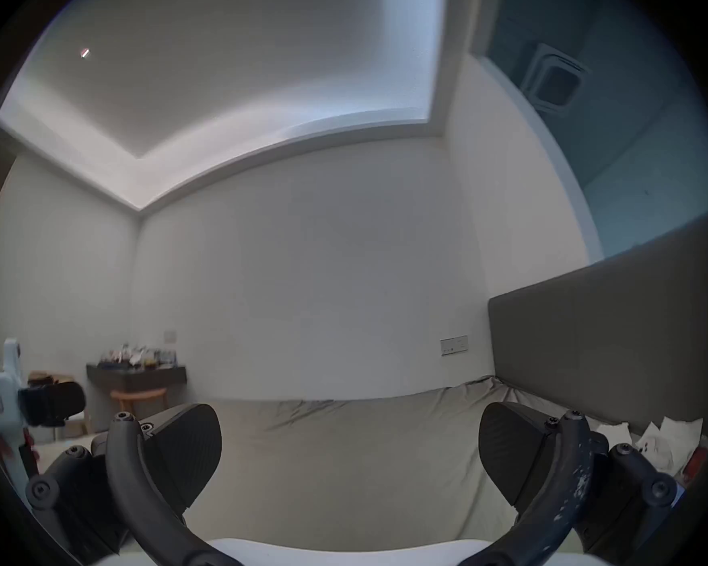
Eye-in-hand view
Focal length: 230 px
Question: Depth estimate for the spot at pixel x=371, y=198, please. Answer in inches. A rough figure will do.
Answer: 60 inches

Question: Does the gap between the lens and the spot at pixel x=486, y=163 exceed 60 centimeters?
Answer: yes

